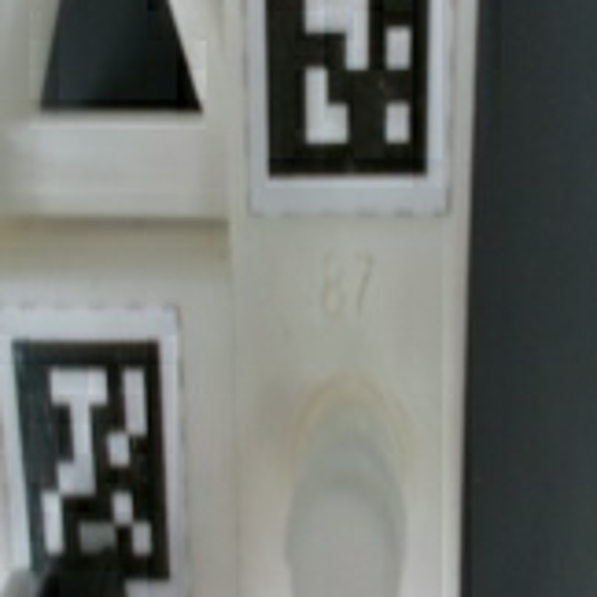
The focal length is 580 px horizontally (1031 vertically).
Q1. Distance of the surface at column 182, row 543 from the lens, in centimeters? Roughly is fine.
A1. The depth is 8 cm.

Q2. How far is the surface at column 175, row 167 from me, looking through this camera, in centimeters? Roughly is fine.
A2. Maybe 8 cm.

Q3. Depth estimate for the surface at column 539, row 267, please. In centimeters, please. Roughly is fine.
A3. Roughly 17 cm from the viewpoint.

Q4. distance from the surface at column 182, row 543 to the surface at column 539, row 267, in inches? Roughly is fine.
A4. It's about 5 in.

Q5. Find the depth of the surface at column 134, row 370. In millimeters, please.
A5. I'd estimate 80 mm.

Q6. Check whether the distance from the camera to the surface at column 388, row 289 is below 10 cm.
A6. Yes

